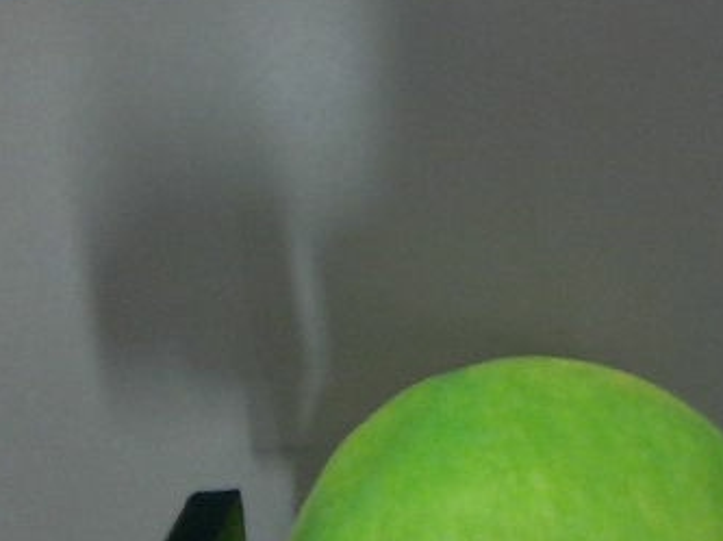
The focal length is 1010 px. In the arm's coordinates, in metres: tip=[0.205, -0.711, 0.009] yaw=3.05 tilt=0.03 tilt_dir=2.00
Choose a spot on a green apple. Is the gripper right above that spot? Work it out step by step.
Green apple: at (530, 511)
Spot straight below the gripper: (548, 508)
Gap right in the picture ≈ -0.004 m
Gap up in the picture ≈ 0.012 m
Picture right, in the arm's axes = (cos(yaw), sin(yaw)) = (cos(3.05), sin(3.05)) = (-0.996, 0.091)
Picture up, in the arm's axes = (-sin(yaw), cos(yaw)) = (-0.091, -0.996)
Move = gap right × picture right + gap up × picture up = -0.004 × (-0.996, 0.091) + 0.012 × (-0.091, -0.996) = (0.003, -0.012) m
New position = tip + move = (0.205, -0.711) + (0.003, -0.012) = (0.208, -0.723) m
Length of the move = √(0.003² + (-0.012)²) = 0.012 m
Lined up (within 0.02 m)? 0.012 < 0.02, so yes
